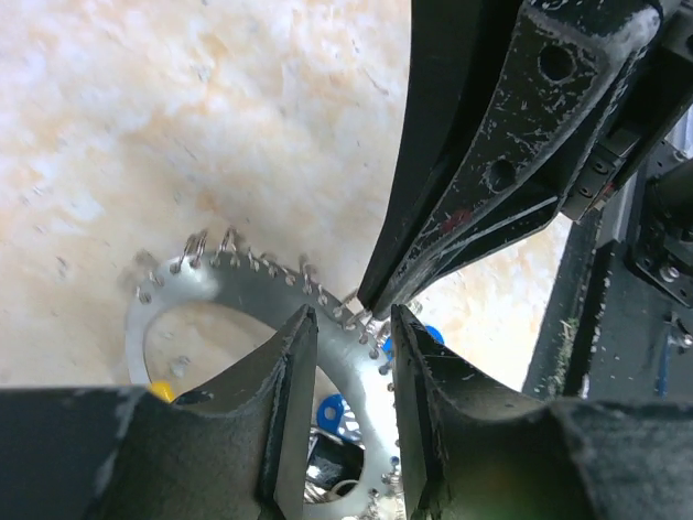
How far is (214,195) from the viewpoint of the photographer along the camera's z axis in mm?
226

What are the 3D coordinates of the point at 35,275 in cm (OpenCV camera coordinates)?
(-13.0, 0.7, 18.0)

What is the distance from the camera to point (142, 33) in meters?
0.250

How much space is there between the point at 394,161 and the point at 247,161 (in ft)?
0.328

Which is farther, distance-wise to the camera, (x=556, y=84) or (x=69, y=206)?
(x=69, y=206)

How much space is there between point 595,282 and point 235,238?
10.96 inches

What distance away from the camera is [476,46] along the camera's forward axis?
9.7 cm

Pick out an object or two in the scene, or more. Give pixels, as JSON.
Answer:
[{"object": "flat metal ring plate", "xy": [252, 310]}]

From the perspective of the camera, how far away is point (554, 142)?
9.7cm

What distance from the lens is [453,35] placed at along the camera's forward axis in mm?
99

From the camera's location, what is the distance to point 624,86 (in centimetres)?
9.5

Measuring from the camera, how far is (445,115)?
11.5cm

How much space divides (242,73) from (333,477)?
0.767 feet

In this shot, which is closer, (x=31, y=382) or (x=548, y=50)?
(x=548, y=50)

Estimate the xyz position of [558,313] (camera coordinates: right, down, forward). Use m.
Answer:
(0.157, 0.040, 0.316)

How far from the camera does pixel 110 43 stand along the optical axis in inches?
9.39

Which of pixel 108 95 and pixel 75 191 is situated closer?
pixel 75 191

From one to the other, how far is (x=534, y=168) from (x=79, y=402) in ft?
0.341
